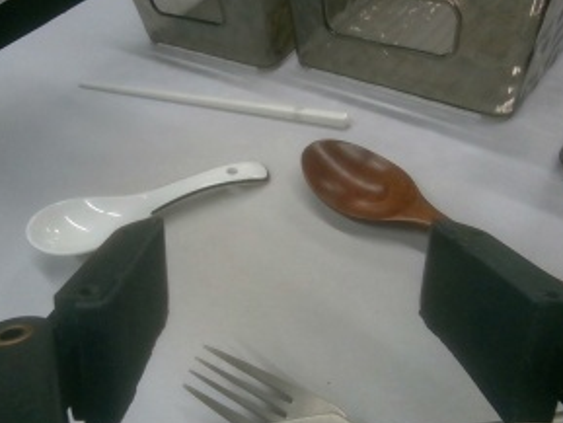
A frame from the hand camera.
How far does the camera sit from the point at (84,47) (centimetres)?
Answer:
The depth is 40.4 centimetres.
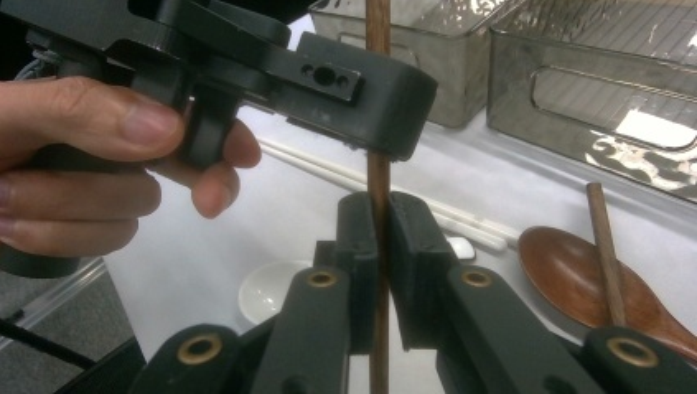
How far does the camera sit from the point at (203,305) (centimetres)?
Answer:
The depth is 22.5 centimetres.
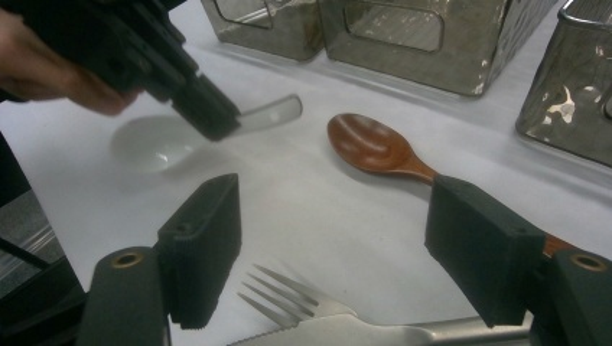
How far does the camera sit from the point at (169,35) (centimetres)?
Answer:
The depth is 19.9 centimetres.
